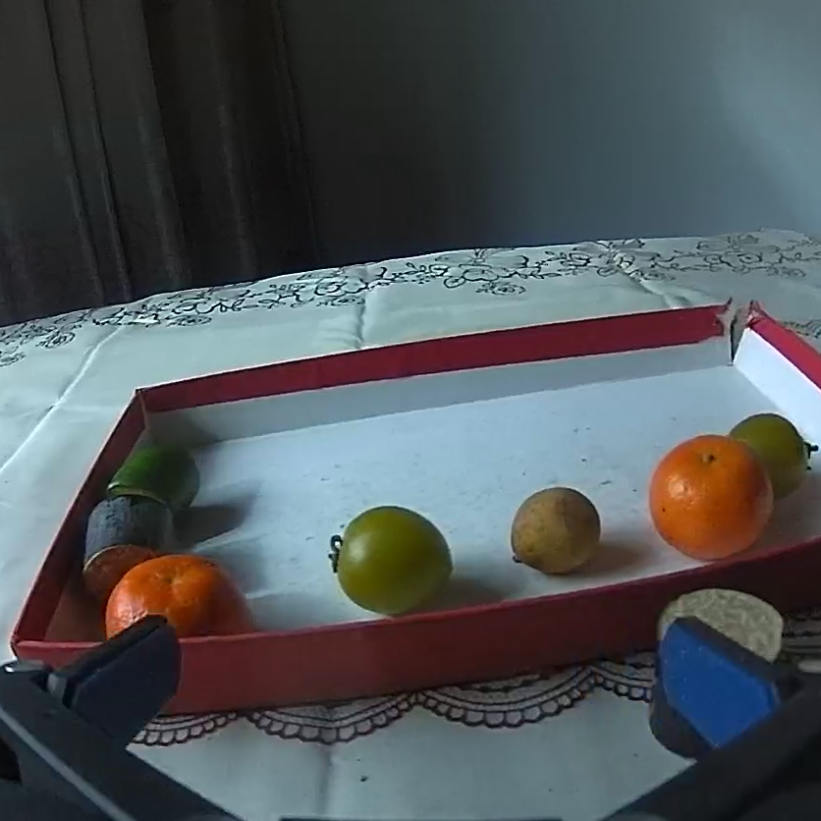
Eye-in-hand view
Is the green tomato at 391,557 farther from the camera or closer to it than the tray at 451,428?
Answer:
Closer.
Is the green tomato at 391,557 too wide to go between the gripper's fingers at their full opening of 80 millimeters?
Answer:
No.
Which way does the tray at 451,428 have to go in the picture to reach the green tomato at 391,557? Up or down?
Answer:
Down.
